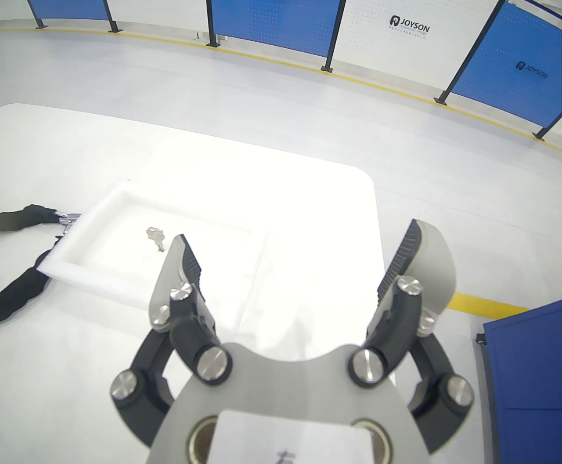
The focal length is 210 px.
Query: Is it the case that the surface at 428,72 lies farther from the camera than the surface at 145,277?
Result: yep
Query: I'd like to know which is nearer the camera: the surface at 463,340 or the surface at 174,104.
Result: the surface at 463,340
Query: If you measured from the camera, would the surface at 321,288 or the surface at 520,300 be closer?
Result: the surface at 321,288
Query: At what distance from the camera does the surface at 308,38 appear? I need it in inches. Roughly is fine.
Result: 92 inches
Query: What is the direct line distance between the surface at 308,38 and the surface at 520,300? I need it in inches. Roughly is fine.
Result: 119 inches
Query: Please give distance of the surface at 463,340 from the surface at 321,288. I need it in inches. Roughly is fine.
Result: 43 inches
